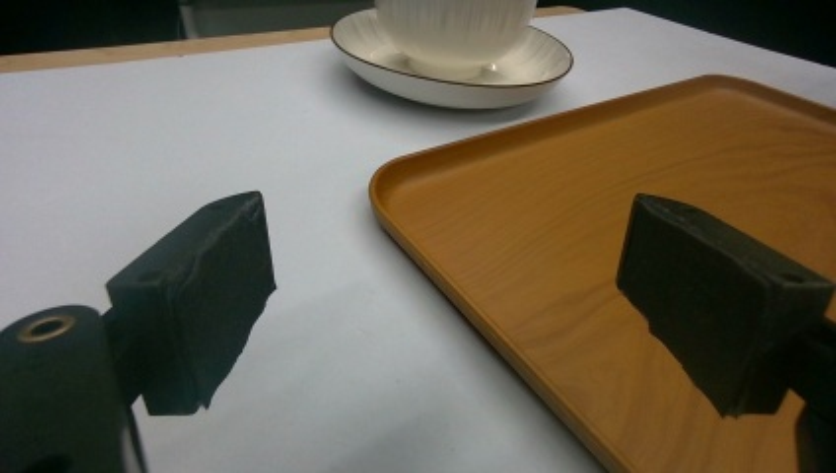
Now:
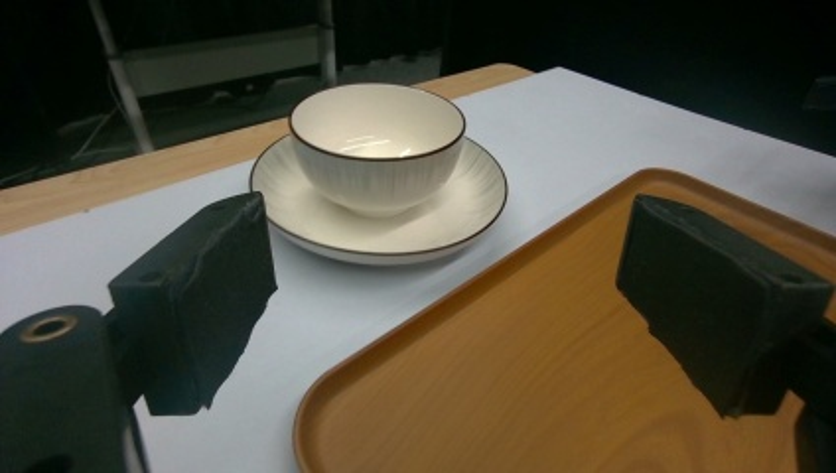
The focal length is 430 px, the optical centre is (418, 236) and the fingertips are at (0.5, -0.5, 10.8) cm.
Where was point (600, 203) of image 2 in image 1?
[660, 93]
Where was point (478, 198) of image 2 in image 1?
[542, 73]
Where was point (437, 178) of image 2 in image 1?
[510, 27]
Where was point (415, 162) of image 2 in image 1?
[491, 2]
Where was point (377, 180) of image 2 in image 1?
[454, 18]
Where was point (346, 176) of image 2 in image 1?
[425, 11]
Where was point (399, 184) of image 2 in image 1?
[474, 26]
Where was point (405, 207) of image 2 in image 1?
[474, 62]
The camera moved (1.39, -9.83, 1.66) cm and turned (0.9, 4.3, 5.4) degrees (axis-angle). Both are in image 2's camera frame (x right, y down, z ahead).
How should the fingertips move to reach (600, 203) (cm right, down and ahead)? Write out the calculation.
In image 1: (660, 93)
Lens distortion: small
Corrected for the turn = (660, 93) rotated by (-0.9, -4.3, -5.4) degrees = (605, 86)
Parallax in y = 86 - 203 = -117 px
Pixels from centre = 86 - 236 = -150 px
Depth = (focal length * move down - pixels from centre * move ahead) / parallax = (430 * (-9.83) - (-150) * 1.66) / (-117) = (-4226.9 - (-249)) / (-117) = -3977.9 / (-117) = 34.0 cm
Right of the camera = (x - centre x) * depth / focal length = (600 - 418) * 34.0 / 430 = 14.4 cm
Down from the camera = (y - centre y) * depth / focal length = (203 - 236) * 34.0 / 430 = -2.6 cm
Offset = (right, down, depth) - fingertips = (14.4, -2.6, 34.0) - (0.5, -0.5, 10.8) = (13.9, -2.1, 23.2) cm
If I closed now, would that point be between the fingertips? no
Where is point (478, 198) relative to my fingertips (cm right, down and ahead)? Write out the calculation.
In image 1: (542, 73)
Lens distortion: small
Corrected for the turn = (542, 73) rotated by (-0.9, -4.3, -5.4) degrees = (492, 74)
Parallax in y = 74 - 198 = -124 px
Pixels from centre = 74 - 236 = -162 px
Depth = (focal length * move down - pixels from centre * move ahead) / parallax = (430 * (-9.83) - (-162) * 1.66) / (-124) = (-4226.9 - (-268.92)) / (-124) = -3957.98 / (-124) = 31.9 cm
Right of the camera = (x - centre x) * depth / focal length = (478 - 418) * 31.9 / 430 = 4.5 cm
Down from the camera = (y - centre y) * depth / focal length = (198 - 236) * 31.9 / 430 = -2.8 cm
Offset = (right, down, depth) - fingertips = (4.5, -2.8, 31.9) - (0.5, -0.5, 10.8) = (4.0, -2.3, 21.1) cm
If I closed now, would that point be between the fingertips? no
